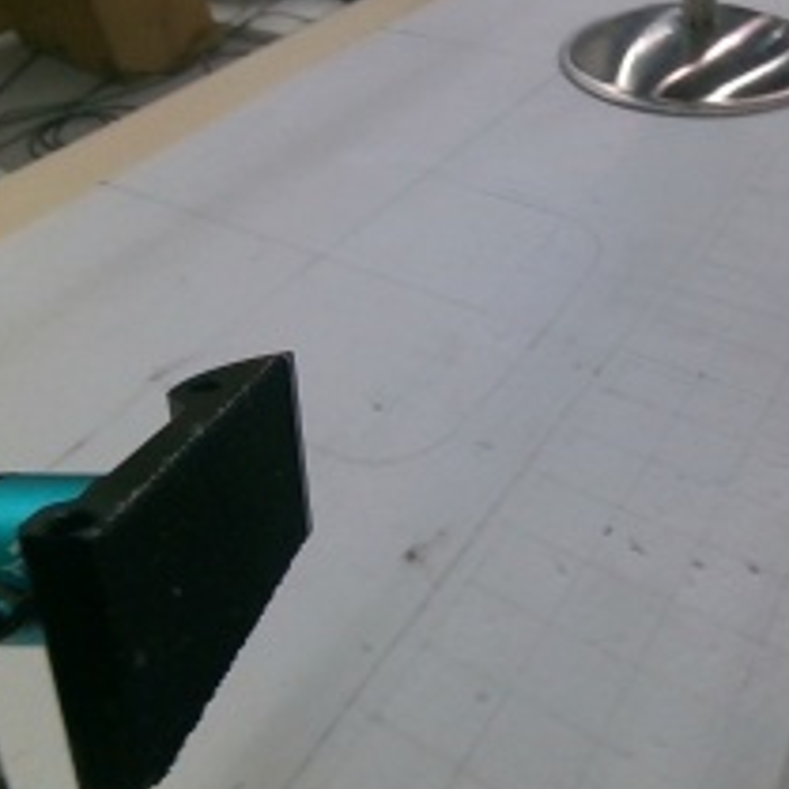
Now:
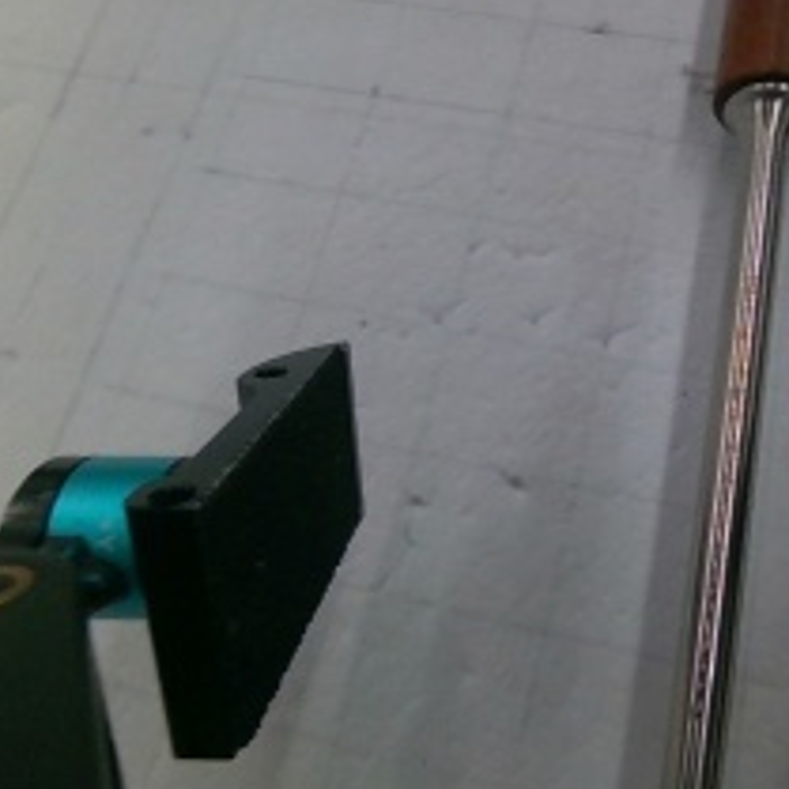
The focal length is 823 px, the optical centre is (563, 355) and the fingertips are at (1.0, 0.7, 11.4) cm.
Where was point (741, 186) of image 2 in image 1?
out of view
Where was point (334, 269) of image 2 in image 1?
[668, 448]
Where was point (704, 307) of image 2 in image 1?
out of view
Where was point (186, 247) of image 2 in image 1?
[590, 420]
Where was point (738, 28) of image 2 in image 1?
out of view
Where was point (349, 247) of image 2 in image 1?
[678, 441]
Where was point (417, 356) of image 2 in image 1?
[707, 498]
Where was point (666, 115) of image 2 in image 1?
out of view
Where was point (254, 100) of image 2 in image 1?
[636, 364]
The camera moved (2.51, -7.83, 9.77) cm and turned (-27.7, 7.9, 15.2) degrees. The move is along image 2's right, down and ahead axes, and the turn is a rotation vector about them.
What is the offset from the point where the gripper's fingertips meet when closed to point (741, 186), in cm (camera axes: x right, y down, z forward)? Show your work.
Match in image 1: out of view, so can't triangulate
Depth by eye ≈ 11.9 cm
Right of the camera = (x − centre x) × depth ÷ focal length = (741 − 563) × 11.9 ÷ 823 = 2.6 cm
Down from the camera = (y − centre y) × depth ÷ focal length = (186 − 355) × 11.9 ÷ 823 = -2.4 cm
Offset = (right, down, depth) − fingertips = (2.6, -2.4, 11.9) − (1.0, 0.7, 11.4) = (1.6, -3.1, 0.5) cm
Between the fingers? no
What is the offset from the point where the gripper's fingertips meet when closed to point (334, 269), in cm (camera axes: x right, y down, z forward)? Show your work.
Match in image 1: (668, 448)
Lens distortion: small
With the camera's turn undone = (668, 448) rotated by (27.7, -7.9, -15.2) degrees = (522, 22)
Disparity in y = 22 − 269 = -247 px
Pixels from centre = 22 − 355 = -333 px
Depth = (focal length × move down − pixels from centre × move ahead) ÷ disparity = (823 × (-7.83) − (-333) × 9.77) ÷ (-247) = (-6444.09 − (-3253.41)) ÷ (-247) = -3190.68 ÷ (-247) = 12.9 cm
Right of the camera = (x − centre x) × depth ÷ focal length = (334 − 563) × 12.9 ÷ 823 = -3.6 cm
Down from the camera = (y − centre y) × depth ÷ focal length = (269 − 355) × 12.9 ÷ 823 = -1.3 cm
Offset = (right, down, depth) − fingertips = (-3.6, -1.3, 12.9) − (1.0, 0.7, 11.4) = (-4.6, -2.0, 1.5) cm
Between the fingers? no
